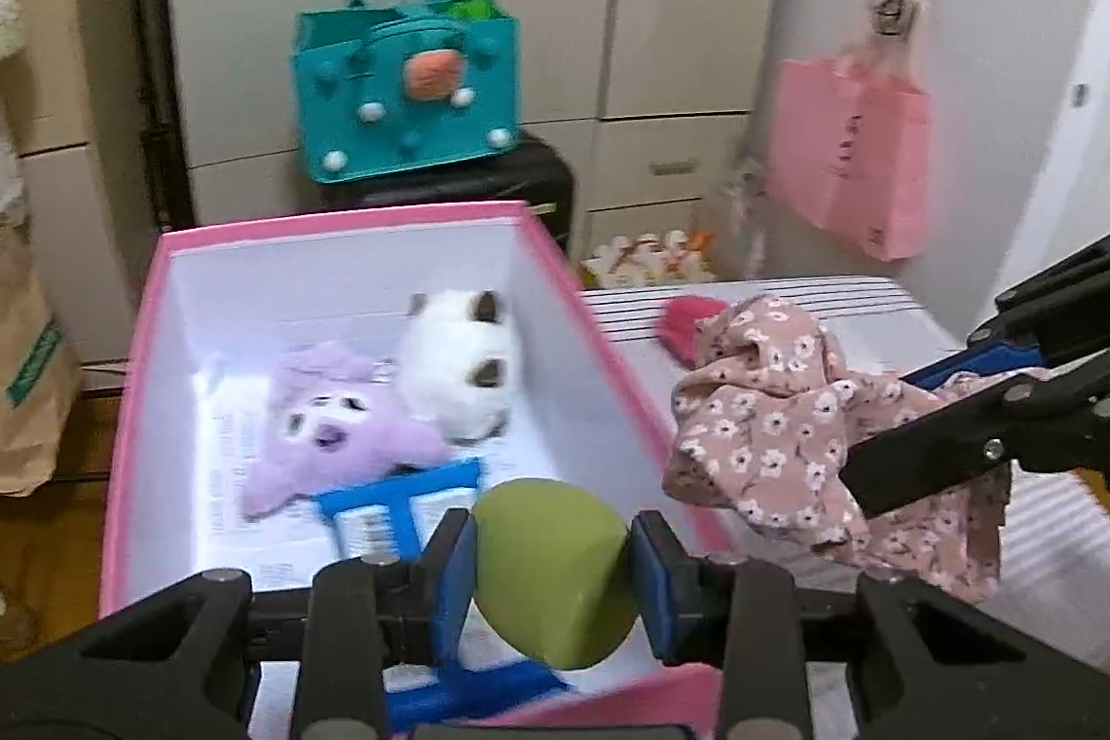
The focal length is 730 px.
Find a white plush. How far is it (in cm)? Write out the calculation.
Pixel: (460, 343)
Endpoints: (459, 291), (459, 441)
Apparent size = 441 - 291 = 150 px
Real size ≈ 8.0 cm
Distance = focal length × real size / apparent size = 730 × 8.0 / 150 = 38.9 cm
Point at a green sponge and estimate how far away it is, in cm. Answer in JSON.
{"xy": [557, 598], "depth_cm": 14.0}
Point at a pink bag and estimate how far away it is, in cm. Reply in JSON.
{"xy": [849, 140], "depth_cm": 104.0}
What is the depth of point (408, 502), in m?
0.334
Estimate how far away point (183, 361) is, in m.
0.371
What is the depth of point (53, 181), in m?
0.990
